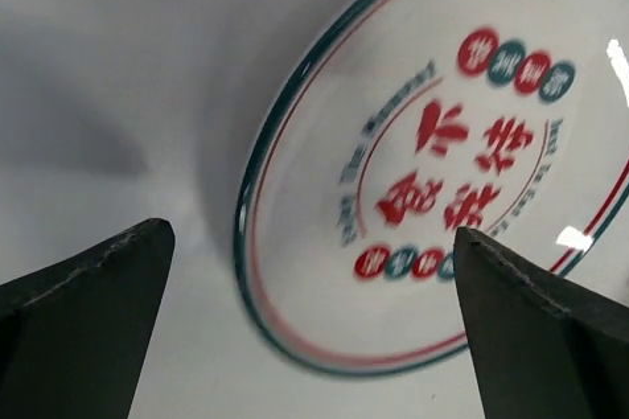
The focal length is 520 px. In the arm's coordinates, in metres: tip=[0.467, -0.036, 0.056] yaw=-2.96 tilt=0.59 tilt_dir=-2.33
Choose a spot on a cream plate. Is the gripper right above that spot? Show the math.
Cream plate: pixel (486, 91)
Spot straight below the gripper: (268, 183)
Gap right in the image ≈ 0.089 m
Gap up in the image ≈ 0.016 m
Image right, in the arm's axes = (cos(yaw), sin(yaw)) = (cos(-2.96), sin(-2.96)) = (-0.984, -0.181)
Image up, in the arm's axes = (-sin(yaw), cos(yaw)) = (0.181, -0.984)
Move = gap right · image right + gap up · image up = 0.089 · (-0.984, -0.181) + 0.016 · (0.181, -0.984) = (-0.085, -0.032) m
New position = tip + move = (0.467, -0.036) + (-0.085, -0.032) = (0.382, -0.068) m
Distance to move = √((-0.085)² + (-0.032)²) = 0.091 m
Lined up (within 0.02 m)? 0.091 ≥ 0.02, so no
